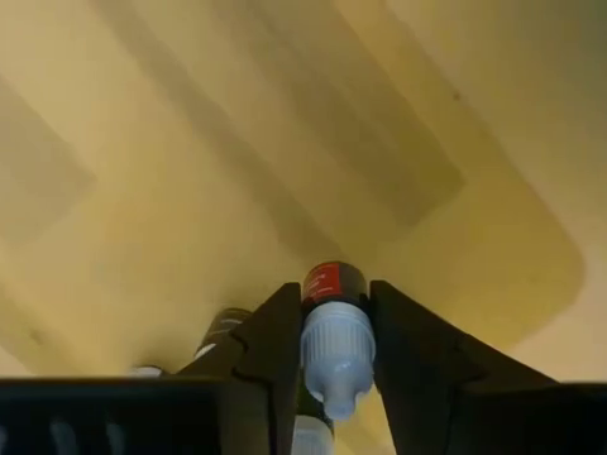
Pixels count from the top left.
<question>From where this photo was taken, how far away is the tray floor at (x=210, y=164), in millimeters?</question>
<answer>124</answer>
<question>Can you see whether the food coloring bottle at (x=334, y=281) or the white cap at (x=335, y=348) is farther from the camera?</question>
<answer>food coloring bottle</answer>
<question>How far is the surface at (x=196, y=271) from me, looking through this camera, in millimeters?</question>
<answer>132</answer>
